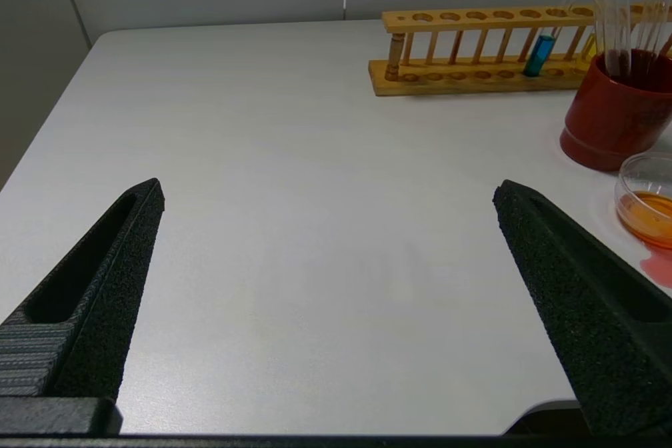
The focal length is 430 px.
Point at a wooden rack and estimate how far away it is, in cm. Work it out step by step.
Location: (481, 73)
Endpoints: (480, 9), (483, 91)
Apparent size = sqrt((483 - 480)**2 + (91 - 9)**2) = 82 px
Real size ~ 7.9 cm
Distance from the camera = focal length * real size / apparent size = 430 * 7.9 / 82 = 41.4 cm
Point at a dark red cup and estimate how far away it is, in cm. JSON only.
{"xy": [623, 112], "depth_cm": 31.7}
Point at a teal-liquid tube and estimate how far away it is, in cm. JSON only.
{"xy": [543, 49], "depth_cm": 41.9}
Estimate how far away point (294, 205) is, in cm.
33.7
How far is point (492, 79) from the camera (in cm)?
44.3
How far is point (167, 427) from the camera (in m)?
0.224
